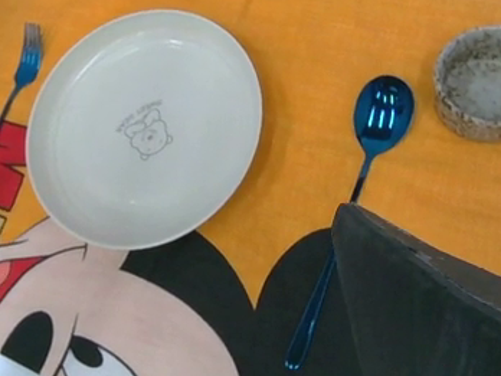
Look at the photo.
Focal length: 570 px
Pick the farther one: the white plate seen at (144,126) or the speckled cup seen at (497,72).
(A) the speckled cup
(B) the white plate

(B) the white plate

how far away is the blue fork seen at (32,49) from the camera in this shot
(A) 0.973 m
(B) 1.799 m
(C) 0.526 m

(C) 0.526 m

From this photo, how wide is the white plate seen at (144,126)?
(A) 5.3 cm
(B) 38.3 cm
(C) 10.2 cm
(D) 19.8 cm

(D) 19.8 cm

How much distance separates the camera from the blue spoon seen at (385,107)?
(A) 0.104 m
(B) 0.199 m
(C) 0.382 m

(C) 0.382 m

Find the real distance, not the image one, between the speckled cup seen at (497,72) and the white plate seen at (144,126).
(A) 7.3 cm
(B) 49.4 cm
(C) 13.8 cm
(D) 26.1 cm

(D) 26.1 cm

